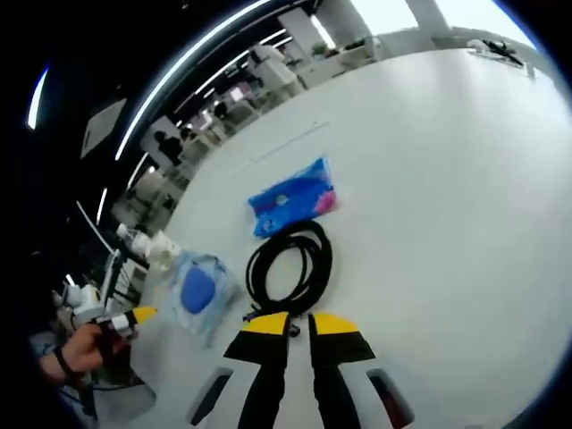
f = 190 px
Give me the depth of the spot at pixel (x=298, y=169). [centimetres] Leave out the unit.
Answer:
32.4
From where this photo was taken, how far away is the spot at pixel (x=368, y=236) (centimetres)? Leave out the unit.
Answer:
17.5
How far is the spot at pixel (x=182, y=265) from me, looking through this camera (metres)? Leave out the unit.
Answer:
0.327
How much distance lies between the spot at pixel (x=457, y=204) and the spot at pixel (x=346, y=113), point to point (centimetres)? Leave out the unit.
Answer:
34.1
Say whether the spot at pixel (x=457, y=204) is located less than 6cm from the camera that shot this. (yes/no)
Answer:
No
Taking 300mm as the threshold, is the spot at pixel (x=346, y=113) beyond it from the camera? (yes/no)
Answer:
Yes
